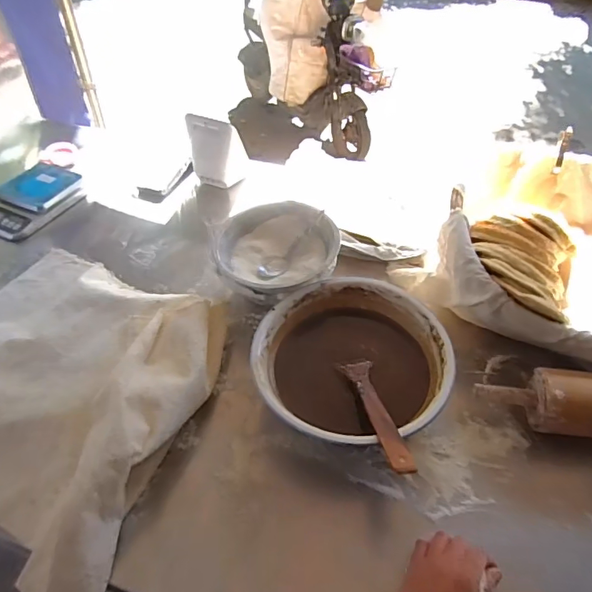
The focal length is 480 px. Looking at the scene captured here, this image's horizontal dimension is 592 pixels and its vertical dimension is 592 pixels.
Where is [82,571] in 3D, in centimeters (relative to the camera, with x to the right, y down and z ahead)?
(-21.1, 27.2, 50.4)

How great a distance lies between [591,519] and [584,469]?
59mm

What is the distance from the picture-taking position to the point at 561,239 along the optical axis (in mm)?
720

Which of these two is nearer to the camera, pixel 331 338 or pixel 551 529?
pixel 551 529

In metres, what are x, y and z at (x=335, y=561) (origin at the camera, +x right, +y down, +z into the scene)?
(0.045, 0.291, 0.540)

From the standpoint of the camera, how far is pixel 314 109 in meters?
2.553

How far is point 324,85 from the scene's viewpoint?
244.4 cm

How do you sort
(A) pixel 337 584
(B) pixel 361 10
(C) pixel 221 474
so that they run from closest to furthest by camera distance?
(A) pixel 337 584 → (C) pixel 221 474 → (B) pixel 361 10

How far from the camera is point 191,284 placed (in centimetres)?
79.1

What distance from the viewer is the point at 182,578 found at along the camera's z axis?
20.83 inches

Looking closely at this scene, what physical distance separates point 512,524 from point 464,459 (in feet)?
0.276

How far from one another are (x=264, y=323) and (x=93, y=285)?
0.948 feet

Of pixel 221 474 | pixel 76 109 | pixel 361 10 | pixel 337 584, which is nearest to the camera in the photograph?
pixel 337 584

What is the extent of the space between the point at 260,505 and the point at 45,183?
721mm

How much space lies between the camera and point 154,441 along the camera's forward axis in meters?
0.568

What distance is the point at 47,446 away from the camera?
0.595 metres

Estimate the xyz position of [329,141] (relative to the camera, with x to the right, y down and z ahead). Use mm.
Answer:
(195, -885, 2672)

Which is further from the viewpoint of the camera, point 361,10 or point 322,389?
point 361,10

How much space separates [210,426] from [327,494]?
17.2 centimetres

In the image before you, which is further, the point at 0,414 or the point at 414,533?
the point at 0,414

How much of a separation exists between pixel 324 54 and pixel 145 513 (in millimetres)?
2303

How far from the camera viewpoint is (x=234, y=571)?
52.7 centimetres

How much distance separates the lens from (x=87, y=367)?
24.76 inches
